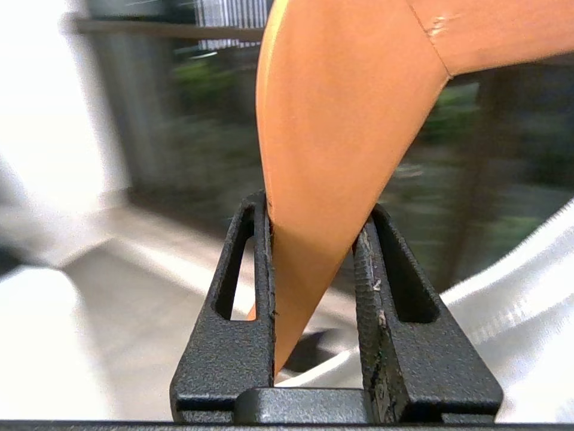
Could you estimate how far the spot at (1, 378) is from the camera in feet? Digits only.
4.4

Which has the lower depth value, the spot at (436, 243) or the spot at (62, 222)?
spot at (436, 243)

How far off is the spot at (125, 231) from whoever took this picture in feet? Digits only.
6.2

Find the depth of the spot at (564, 151). (in feet) Digits only.
2.6

